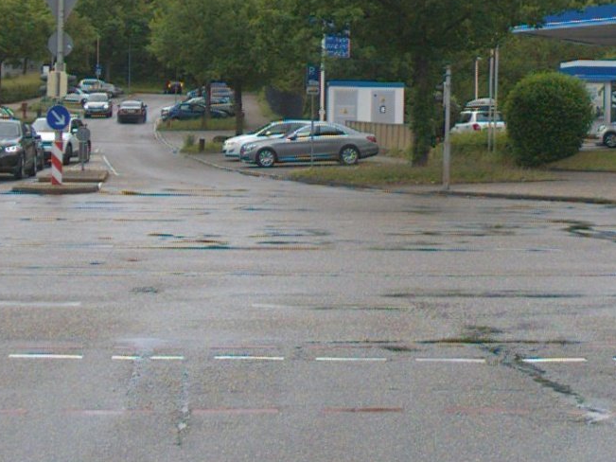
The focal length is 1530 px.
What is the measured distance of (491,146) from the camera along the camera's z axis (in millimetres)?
52625

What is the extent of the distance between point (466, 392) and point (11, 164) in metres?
34.2

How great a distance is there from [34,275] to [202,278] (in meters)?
1.84

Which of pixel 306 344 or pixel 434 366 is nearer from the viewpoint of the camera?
pixel 434 366

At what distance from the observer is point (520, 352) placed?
35.8 feet

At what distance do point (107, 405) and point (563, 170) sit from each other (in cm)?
3850

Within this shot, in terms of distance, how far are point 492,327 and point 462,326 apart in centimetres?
25

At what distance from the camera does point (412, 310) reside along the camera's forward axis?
13.5 metres

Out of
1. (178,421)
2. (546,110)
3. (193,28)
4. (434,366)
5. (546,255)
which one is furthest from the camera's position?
(193,28)

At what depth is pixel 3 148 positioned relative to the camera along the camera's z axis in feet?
138

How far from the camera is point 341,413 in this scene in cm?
853

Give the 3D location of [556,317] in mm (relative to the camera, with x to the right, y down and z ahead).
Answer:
(2102, 694, 12962)

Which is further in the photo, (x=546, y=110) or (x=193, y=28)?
(x=193, y=28)

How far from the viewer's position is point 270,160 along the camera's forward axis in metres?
55.4

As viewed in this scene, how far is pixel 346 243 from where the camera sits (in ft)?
69.2

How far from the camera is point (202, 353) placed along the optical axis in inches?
426

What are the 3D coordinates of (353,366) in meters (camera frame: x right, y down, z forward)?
(0.30, 0.85, 10.17)

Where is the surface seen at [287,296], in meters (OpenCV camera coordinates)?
(-0.20, 0.58, 14.29)

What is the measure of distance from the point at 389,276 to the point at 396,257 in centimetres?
280

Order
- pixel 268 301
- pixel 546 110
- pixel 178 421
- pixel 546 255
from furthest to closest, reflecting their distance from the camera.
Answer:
1. pixel 546 110
2. pixel 546 255
3. pixel 268 301
4. pixel 178 421

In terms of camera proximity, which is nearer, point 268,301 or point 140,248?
point 268,301

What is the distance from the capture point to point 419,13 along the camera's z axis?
141ft

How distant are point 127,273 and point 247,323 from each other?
4.27 m
